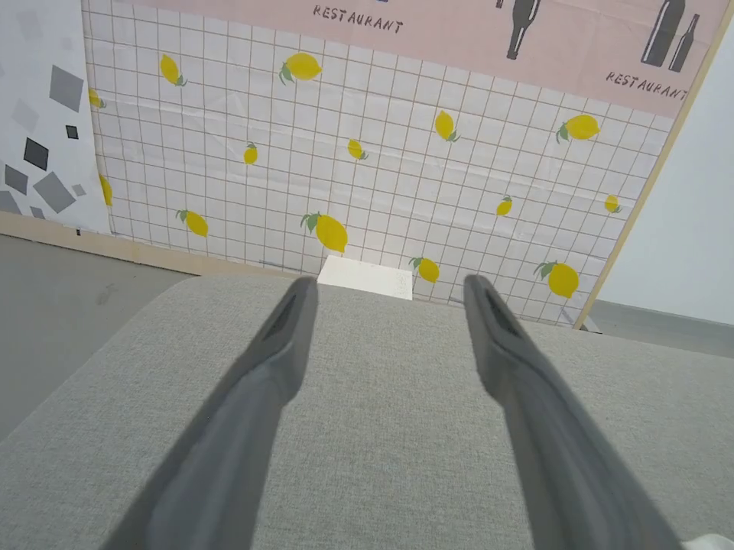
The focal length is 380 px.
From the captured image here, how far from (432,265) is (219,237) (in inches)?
20.61

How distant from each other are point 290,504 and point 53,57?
0.99 m

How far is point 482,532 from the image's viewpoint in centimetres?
21.5

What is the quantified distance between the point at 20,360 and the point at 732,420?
1.05m

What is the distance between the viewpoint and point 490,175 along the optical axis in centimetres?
78.9

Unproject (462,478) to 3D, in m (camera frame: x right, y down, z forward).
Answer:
(0.061, 0.131, 0.242)

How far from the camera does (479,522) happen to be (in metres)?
0.22

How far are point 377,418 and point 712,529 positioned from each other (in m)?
0.23

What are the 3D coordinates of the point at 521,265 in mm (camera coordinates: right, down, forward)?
(363, -24, 879)

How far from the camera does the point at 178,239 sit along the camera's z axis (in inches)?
36.83

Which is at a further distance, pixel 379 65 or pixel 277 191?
pixel 277 191

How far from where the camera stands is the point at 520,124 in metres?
0.73

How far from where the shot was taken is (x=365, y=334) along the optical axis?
14.02 inches

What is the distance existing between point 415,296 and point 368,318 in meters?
0.58

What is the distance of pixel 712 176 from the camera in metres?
0.90

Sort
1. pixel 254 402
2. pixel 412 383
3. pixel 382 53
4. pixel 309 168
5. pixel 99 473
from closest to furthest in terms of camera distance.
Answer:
pixel 254 402 → pixel 99 473 → pixel 412 383 → pixel 382 53 → pixel 309 168

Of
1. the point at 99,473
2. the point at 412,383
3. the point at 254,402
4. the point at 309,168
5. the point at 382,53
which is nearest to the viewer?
the point at 254,402

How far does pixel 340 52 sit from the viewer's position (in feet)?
2.31

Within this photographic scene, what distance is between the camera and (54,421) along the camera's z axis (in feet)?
0.81

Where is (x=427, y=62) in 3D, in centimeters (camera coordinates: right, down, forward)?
(11.6, -40.8, 69.8)

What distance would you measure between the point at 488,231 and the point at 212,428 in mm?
849

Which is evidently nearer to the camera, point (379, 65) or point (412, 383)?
point (412, 383)

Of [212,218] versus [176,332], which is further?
[212,218]
